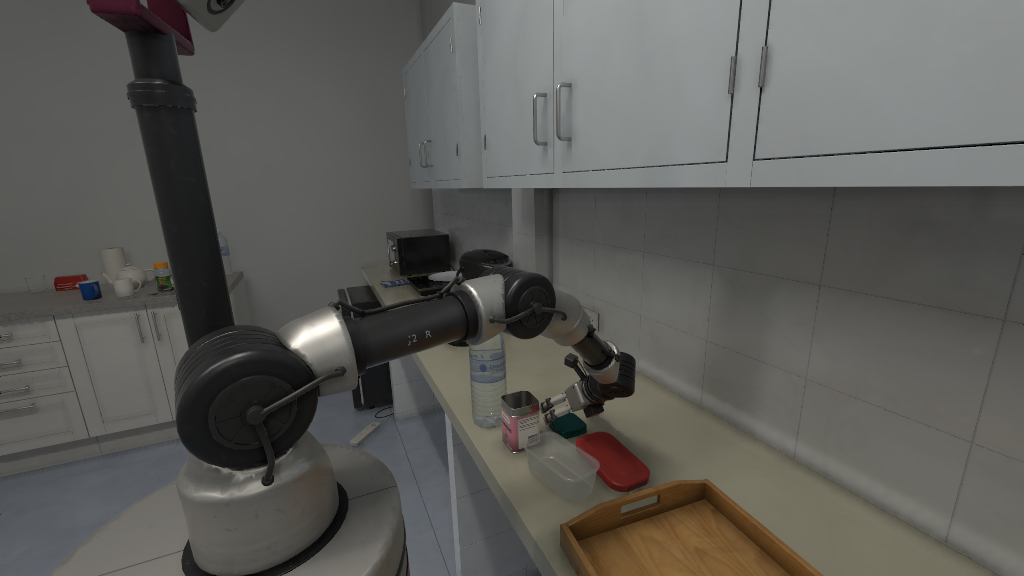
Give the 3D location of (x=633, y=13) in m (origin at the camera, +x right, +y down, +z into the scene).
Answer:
(0.226, -0.510, 0.787)

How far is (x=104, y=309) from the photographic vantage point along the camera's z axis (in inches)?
87.94

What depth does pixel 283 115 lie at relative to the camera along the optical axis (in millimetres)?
2914

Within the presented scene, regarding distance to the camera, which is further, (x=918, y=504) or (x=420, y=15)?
(x=420, y=15)

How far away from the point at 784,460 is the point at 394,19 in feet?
11.423

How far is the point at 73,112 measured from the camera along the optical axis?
2.481 m

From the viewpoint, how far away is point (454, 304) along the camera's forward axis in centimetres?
55.7

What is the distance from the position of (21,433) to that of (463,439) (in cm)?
273.7

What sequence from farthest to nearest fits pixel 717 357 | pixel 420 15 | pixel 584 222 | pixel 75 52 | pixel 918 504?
1. pixel 420 15
2. pixel 75 52
3. pixel 584 222
4. pixel 717 357
5. pixel 918 504

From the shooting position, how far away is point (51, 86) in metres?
2.422

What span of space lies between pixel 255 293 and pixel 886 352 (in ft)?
11.229

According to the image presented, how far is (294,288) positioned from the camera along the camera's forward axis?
3.166 m

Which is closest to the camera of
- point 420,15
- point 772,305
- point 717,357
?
point 772,305

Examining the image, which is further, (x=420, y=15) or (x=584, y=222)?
(x=420, y=15)

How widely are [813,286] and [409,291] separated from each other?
6.690ft

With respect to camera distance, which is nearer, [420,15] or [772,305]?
[772,305]

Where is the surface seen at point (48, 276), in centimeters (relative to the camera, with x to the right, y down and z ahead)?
(-282.6, -7.0, 258.3)

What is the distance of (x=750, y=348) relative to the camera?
0.988m

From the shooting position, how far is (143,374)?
2.403 meters

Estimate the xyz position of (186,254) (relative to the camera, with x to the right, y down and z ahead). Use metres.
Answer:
(-0.373, -0.038, 0.486)

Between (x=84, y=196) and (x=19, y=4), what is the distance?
1.027 meters

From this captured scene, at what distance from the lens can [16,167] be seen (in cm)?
243.0

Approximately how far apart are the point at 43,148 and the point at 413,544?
3057mm
